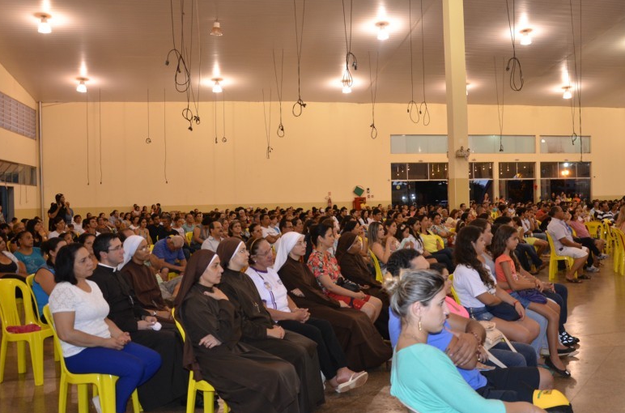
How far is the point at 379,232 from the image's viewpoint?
6.44 m

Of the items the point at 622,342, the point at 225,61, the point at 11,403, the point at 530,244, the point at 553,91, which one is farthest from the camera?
the point at 553,91

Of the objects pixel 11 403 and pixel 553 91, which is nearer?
pixel 11 403

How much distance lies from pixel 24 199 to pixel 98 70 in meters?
4.49

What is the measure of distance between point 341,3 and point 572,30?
17.3 ft

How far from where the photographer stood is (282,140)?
2002 cm

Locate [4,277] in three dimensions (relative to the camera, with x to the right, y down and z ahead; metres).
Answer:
(-2.96, 0.68, 6.14)

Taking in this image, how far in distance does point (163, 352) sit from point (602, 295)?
17.6 feet

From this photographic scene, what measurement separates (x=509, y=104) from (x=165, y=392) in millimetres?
19774

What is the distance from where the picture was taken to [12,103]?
16.0 metres

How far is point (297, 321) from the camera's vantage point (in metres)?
4.03

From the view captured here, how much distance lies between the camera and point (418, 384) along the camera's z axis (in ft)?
6.52

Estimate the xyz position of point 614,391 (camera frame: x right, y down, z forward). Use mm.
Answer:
(1822, 1118, 3701)

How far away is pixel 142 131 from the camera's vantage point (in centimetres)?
1940

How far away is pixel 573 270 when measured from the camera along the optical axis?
26.7ft

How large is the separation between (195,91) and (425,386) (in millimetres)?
16919

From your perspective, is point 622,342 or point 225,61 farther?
point 225,61

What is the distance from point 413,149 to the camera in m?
20.9

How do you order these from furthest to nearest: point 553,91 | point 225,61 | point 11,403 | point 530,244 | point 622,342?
1. point 553,91
2. point 225,61
3. point 530,244
4. point 622,342
5. point 11,403

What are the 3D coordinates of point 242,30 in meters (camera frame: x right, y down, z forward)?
(-1.38, -3.48, 12.24)

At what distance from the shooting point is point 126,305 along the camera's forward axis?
395cm

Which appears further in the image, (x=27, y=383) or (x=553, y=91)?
(x=553, y=91)

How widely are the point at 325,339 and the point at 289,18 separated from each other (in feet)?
28.7
